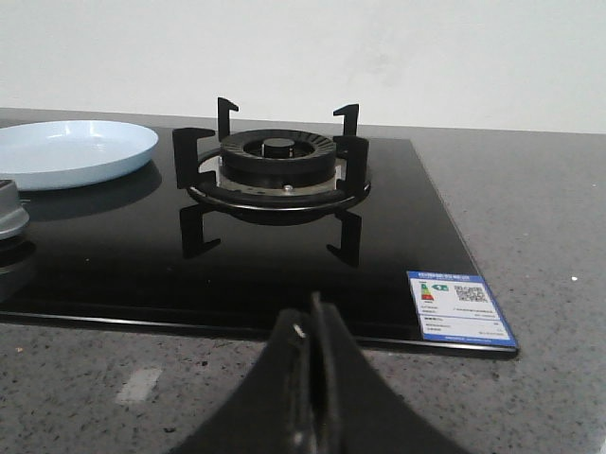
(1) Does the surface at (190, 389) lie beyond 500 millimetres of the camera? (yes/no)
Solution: No.
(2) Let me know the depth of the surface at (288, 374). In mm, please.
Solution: ~82 millimetres.
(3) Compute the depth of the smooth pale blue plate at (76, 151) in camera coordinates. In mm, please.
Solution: ~501 millimetres.
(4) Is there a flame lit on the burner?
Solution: No, no flame can be seen on the burner.
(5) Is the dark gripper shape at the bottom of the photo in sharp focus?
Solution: No, it looks blurry compared with the stove behind it.
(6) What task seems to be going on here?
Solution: The gripper seems to be working around a gas stove, but the exact task isn't clear.
